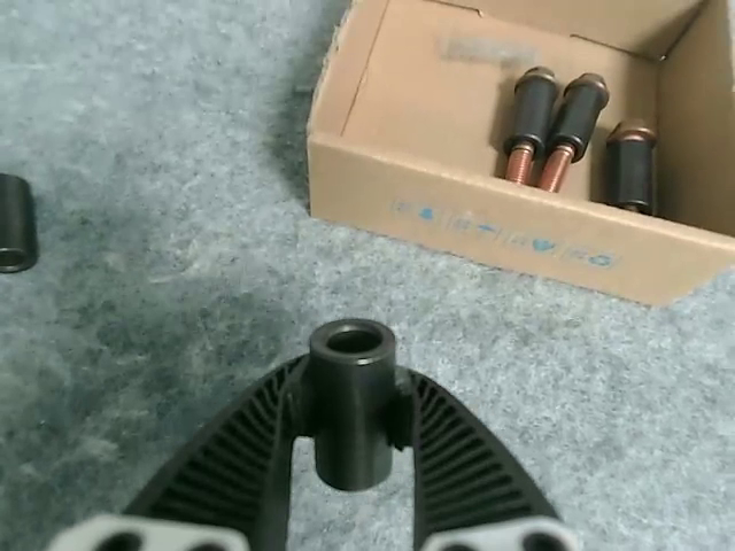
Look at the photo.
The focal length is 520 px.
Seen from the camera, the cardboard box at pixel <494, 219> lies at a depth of 187mm.
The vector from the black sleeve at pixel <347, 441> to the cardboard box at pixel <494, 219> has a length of 104mm.
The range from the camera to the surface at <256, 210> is 214mm.
